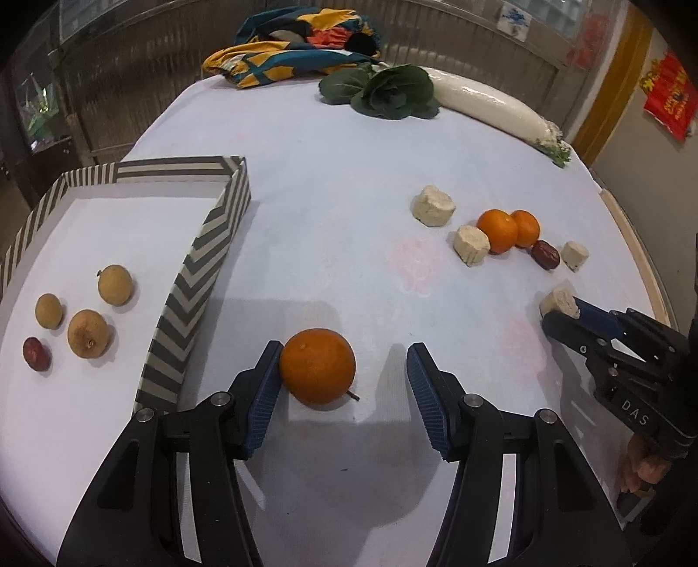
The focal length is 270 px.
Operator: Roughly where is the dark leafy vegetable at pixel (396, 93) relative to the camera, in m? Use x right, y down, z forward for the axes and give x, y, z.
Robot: [0.068, -0.259, 0.293]
